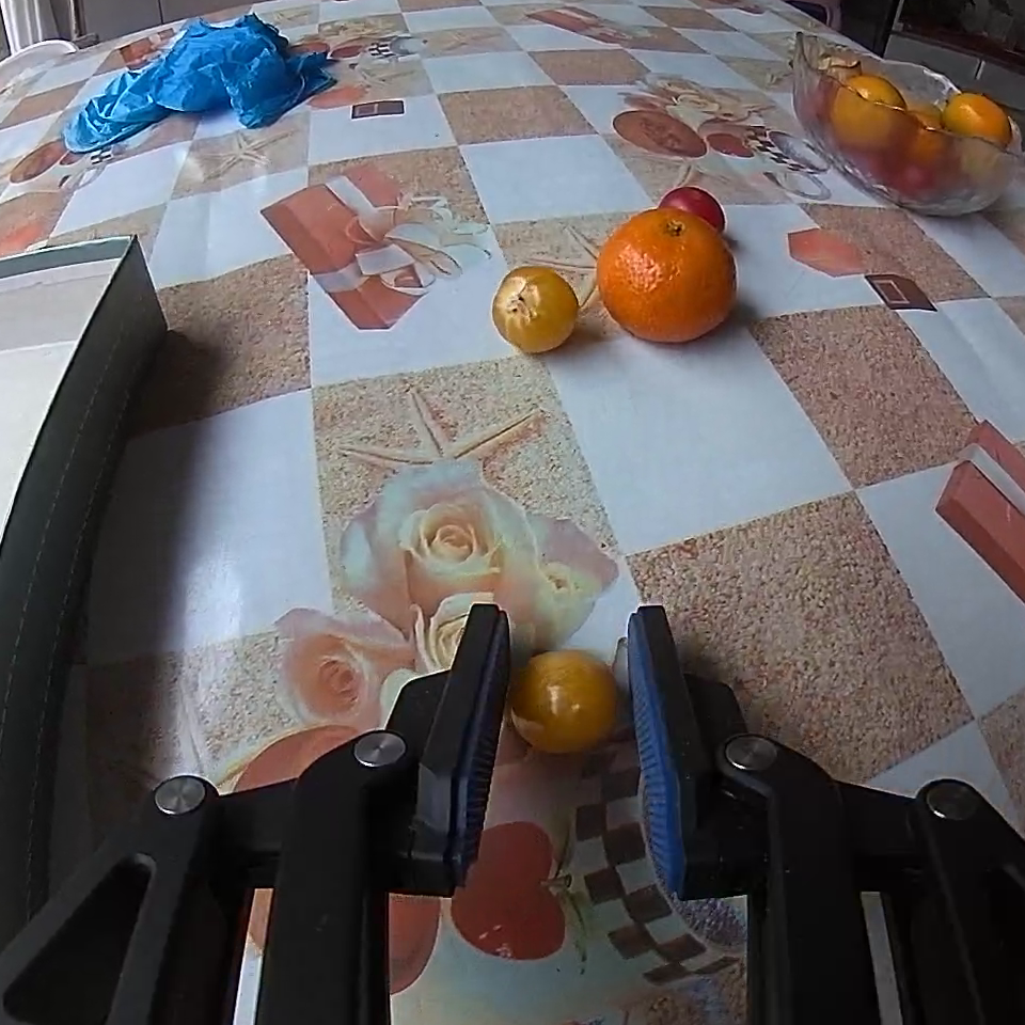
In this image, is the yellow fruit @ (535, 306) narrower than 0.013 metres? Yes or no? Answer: No.
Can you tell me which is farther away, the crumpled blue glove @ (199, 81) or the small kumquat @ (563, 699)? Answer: The crumpled blue glove.
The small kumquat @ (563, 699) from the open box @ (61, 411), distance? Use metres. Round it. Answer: 0.13 metres.
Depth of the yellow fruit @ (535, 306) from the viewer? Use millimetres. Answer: 167 millimetres.
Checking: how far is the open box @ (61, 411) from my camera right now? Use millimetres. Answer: 116 millimetres.
